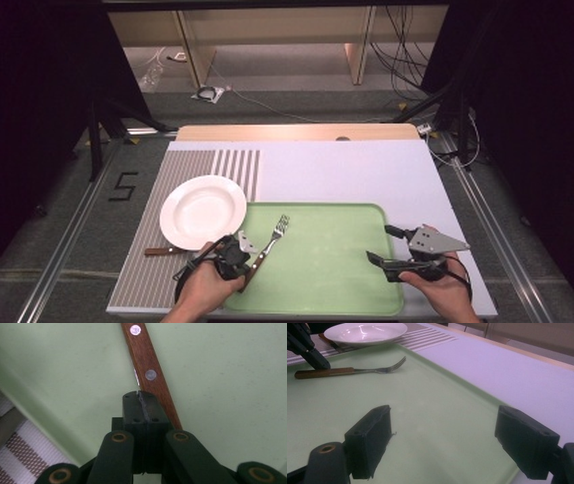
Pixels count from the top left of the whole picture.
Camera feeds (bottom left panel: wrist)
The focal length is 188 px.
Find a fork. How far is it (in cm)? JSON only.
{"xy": [147, 368], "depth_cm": 10.6}
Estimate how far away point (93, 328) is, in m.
0.134
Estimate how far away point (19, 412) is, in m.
0.123
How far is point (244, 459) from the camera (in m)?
0.121
